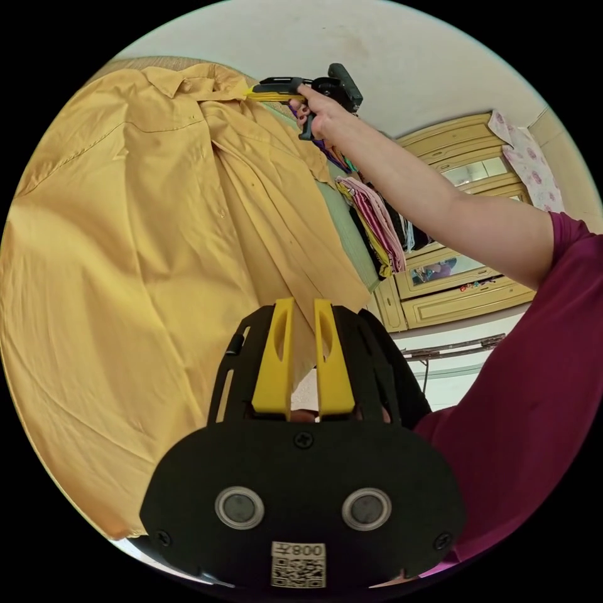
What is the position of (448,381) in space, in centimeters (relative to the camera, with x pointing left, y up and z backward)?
(-190.5, -98.1, -171.4)

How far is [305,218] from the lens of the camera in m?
0.36

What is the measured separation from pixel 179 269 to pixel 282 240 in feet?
0.61

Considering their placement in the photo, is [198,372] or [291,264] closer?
[198,372]

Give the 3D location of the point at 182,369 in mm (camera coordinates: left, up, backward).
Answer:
(116, -61, -140)

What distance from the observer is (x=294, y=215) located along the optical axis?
0.33 m

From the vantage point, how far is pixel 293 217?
0.33 metres

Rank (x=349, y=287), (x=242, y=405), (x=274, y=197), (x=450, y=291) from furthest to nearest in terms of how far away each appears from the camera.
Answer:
(x=450, y=291), (x=349, y=287), (x=274, y=197), (x=242, y=405)

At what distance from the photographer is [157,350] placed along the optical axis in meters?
0.13

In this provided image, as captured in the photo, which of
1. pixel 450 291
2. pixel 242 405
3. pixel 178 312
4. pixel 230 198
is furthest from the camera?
pixel 450 291

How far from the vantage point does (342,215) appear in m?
0.57

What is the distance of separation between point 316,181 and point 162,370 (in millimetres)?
620

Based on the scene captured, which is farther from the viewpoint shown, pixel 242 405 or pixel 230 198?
pixel 230 198

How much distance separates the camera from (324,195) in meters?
0.51

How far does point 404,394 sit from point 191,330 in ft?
1.55

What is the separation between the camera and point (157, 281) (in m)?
0.14

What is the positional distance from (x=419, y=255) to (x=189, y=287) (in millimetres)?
1952

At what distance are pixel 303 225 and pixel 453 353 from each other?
4.765ft

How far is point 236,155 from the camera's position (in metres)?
0.24

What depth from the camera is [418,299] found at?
5.513ft

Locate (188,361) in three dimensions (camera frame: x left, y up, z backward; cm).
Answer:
(11.2, -5.3, -14.6)

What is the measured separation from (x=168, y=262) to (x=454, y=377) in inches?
107.64

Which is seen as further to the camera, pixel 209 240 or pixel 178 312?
pixel 209 240
